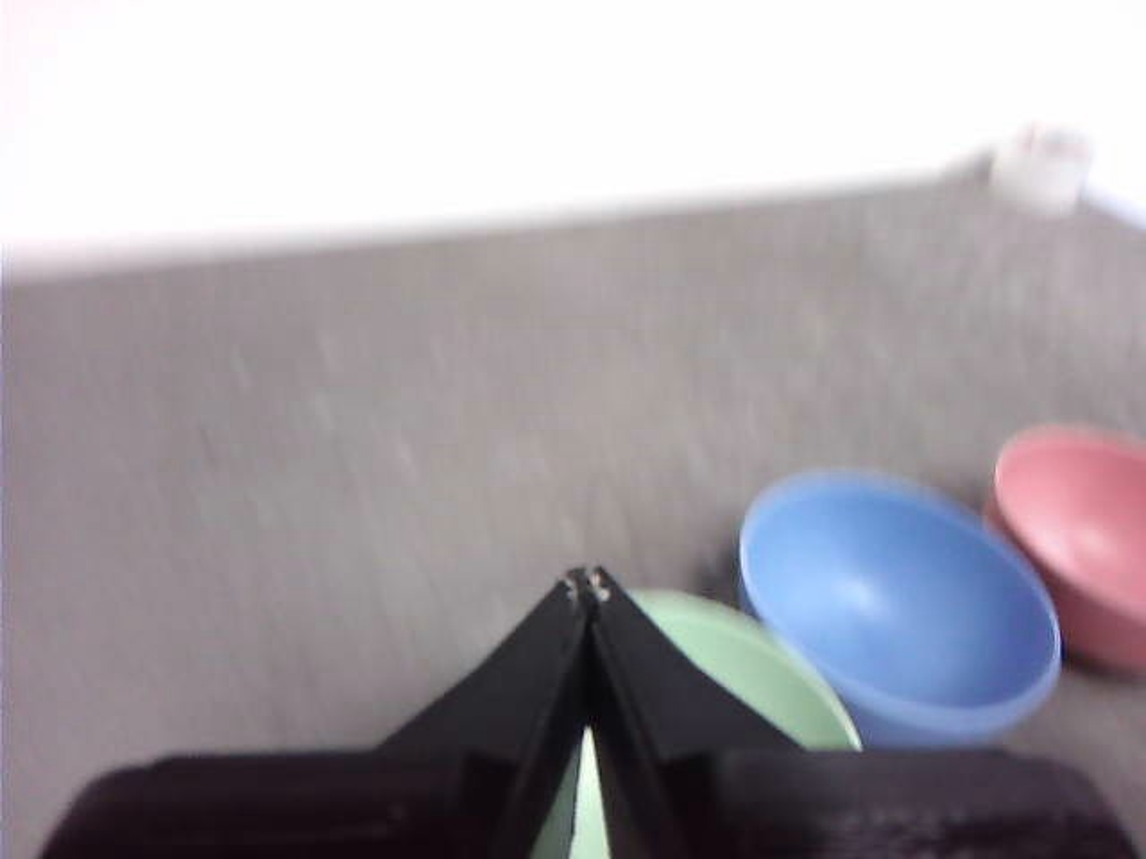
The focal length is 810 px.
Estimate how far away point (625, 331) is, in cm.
73.3
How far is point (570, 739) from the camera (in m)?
0.109
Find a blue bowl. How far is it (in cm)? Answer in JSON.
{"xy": [917, 612], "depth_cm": 45.5}
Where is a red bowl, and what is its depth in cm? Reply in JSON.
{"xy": [1068, 501], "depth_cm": 53.1}
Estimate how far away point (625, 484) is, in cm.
56.5
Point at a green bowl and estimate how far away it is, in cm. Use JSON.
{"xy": [726, 643], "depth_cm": 37.3}
